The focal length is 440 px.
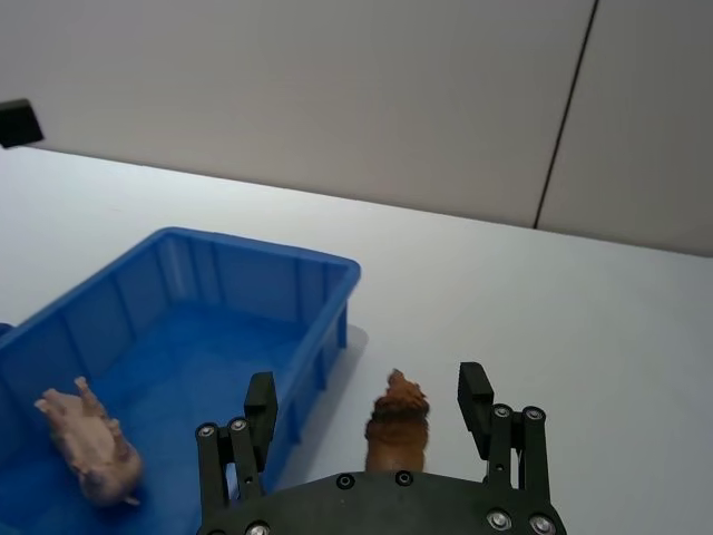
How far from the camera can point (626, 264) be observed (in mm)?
472

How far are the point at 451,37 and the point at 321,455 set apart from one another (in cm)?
42.7

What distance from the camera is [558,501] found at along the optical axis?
0.259 metres

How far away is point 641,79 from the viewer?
42.8 cm

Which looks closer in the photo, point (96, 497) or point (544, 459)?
point (544, 459)

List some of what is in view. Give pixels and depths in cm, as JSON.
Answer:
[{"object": "brown doll", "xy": [398, 426], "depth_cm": 22.6}, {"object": "box", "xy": [269, 280], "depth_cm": 36.0}]

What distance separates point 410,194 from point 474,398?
0.445m

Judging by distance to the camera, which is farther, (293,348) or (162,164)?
(162,164)

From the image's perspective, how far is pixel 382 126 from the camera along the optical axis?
1.761 ft

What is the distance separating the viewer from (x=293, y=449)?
0.281 m

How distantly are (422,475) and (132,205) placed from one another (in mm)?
558

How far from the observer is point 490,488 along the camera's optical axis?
3.89 inches

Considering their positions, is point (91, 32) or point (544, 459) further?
point (91, 32)

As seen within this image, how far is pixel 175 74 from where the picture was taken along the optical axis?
22.86 inches

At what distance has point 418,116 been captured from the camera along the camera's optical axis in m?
0.517

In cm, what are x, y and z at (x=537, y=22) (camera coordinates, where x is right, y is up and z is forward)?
(18.1, 24.4, 43.2)

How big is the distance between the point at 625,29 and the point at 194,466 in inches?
20.42

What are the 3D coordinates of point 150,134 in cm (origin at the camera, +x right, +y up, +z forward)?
(-30.2, 19.8, 64.4)
